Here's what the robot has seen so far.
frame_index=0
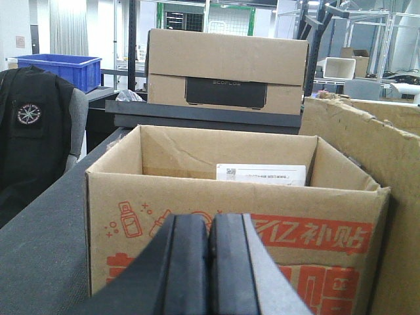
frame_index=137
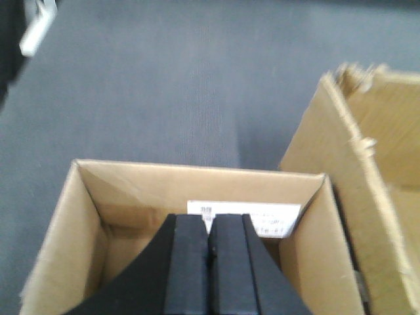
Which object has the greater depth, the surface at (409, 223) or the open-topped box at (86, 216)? surface at (409, 223)
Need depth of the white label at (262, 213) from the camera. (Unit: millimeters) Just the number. 291
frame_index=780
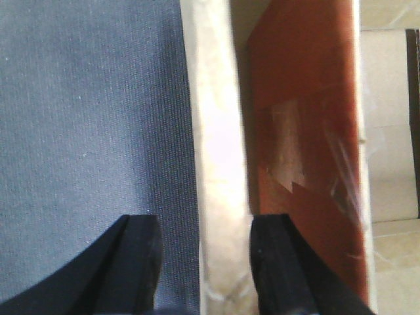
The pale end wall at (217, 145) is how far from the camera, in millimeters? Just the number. 101
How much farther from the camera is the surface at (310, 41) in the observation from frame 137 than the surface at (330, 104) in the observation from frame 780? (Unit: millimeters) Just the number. 574
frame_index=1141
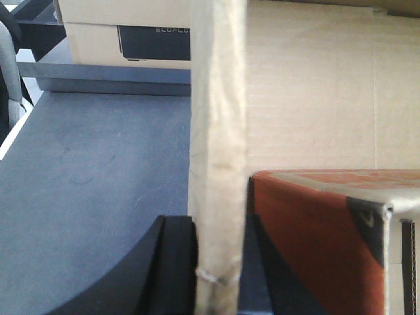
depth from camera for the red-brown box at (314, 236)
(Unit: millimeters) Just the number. 159
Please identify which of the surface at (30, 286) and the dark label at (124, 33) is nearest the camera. surface at (30, 286)
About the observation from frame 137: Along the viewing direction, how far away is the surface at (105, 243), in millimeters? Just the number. 329
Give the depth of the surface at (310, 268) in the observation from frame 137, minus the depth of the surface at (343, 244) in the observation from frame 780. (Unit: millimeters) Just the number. 162
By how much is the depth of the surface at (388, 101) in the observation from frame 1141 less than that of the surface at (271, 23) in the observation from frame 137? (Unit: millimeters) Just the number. 427
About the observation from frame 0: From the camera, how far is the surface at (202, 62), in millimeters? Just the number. 955
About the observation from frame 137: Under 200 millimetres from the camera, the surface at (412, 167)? no
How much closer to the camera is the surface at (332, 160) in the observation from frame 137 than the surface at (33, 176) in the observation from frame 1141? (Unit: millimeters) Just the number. 359
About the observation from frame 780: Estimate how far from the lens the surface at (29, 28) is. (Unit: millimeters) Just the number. 258
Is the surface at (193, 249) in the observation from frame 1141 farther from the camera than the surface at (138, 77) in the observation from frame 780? no
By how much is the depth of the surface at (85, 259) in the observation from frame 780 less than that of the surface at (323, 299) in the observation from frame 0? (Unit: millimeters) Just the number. 155
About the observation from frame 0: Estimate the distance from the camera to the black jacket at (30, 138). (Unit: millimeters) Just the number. 1081
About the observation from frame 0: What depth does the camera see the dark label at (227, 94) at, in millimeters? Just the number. 990
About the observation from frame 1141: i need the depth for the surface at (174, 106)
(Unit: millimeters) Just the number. 811
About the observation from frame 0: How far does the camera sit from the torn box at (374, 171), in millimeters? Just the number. 251
